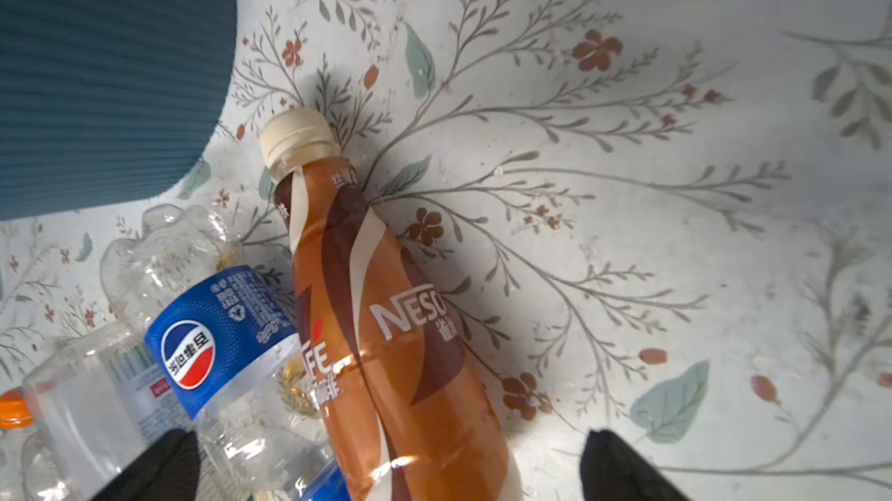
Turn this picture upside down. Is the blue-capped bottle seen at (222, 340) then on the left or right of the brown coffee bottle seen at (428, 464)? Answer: right
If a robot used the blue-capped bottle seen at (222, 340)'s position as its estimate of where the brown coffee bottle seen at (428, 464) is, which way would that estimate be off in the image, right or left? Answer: left
